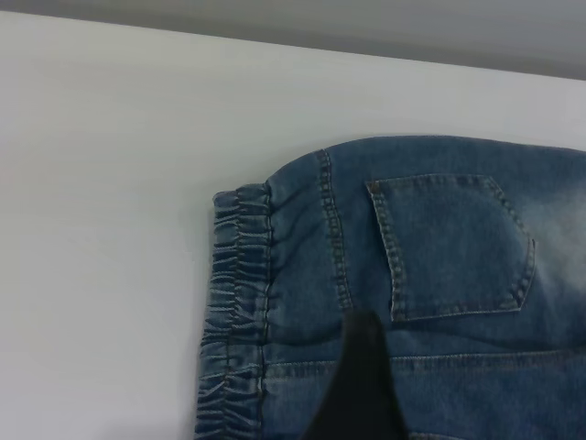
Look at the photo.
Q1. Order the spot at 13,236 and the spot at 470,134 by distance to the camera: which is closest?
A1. The spot at 13,236

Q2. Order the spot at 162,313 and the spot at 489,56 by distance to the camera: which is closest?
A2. The spot at 162,313

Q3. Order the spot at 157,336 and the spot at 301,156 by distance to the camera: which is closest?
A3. The spot at 157,336

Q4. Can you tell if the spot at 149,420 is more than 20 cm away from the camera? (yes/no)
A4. Yes

